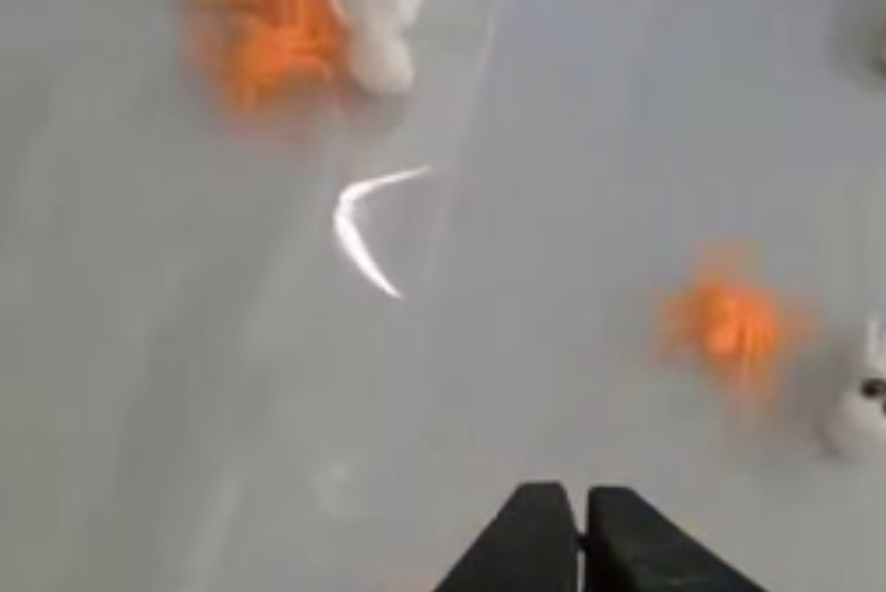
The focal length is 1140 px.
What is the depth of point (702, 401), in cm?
20.7
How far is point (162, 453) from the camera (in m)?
0.181
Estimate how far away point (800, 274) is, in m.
0.228
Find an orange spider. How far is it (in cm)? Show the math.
Position in the image: (733, 324)
Endpoints: (688, 289), (783, 356)
Size in the image = sqrt((783 - 688)**2 + (356 - 289)**2) = 116 px
Real size ~ 2.2 cm
Depth = focal length * real size / size in the image = 1140 * 2.2 / 116 = 21.6 cm
